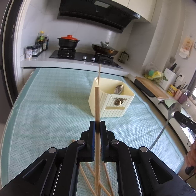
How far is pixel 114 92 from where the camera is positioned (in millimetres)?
466

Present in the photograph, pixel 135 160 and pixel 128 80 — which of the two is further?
pixel 128 80

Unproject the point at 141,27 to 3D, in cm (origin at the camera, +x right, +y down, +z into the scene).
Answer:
(60.7, -99.4, 91.0)

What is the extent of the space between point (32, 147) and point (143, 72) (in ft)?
4.083

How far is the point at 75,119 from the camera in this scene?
349mm

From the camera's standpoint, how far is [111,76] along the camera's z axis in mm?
816

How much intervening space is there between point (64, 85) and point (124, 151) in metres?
0.512

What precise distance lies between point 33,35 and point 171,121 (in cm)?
142.0

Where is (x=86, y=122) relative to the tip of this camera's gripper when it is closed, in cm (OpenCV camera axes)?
(-4.3, 5.7, 22.6)

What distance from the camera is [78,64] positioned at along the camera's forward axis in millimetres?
717

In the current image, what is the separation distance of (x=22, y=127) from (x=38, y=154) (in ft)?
0.389

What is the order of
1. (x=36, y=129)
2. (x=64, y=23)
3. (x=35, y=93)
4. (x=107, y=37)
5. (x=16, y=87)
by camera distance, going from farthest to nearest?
(x=107, y=37) > (x=64, y=23) > (x=16, y=87) > (x=35, y=93) > (x=36, y=129)

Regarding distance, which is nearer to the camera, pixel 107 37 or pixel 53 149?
pixel 53 149

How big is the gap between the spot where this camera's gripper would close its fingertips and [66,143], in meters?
0.195

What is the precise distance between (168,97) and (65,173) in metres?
0.922

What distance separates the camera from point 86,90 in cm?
53.7

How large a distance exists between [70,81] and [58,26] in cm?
92.1

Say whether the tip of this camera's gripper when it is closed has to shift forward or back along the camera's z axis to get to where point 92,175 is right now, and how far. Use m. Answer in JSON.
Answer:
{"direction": "forward", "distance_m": 0.065}

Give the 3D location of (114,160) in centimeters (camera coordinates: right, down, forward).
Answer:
(1.4, 5.4, 6.6)

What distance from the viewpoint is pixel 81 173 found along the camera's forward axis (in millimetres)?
193

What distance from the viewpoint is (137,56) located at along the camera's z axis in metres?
1.068

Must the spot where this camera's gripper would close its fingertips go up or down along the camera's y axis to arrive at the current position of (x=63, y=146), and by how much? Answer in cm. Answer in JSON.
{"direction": "down", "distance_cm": 11.2}

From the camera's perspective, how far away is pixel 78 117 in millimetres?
363

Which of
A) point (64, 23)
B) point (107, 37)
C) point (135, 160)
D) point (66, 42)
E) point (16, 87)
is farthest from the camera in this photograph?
point (107, 37)

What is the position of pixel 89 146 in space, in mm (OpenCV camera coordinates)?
(-8, 43, 76)

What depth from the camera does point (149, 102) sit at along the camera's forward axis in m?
0.647

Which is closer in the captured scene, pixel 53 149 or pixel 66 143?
pixel 53 149
